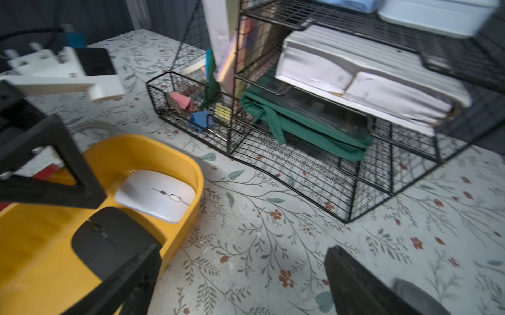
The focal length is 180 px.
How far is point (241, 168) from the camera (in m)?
0.31
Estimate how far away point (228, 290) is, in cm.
20.5
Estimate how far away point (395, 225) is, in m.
0.27
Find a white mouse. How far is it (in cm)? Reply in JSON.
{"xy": [153, 193], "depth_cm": 23.8}
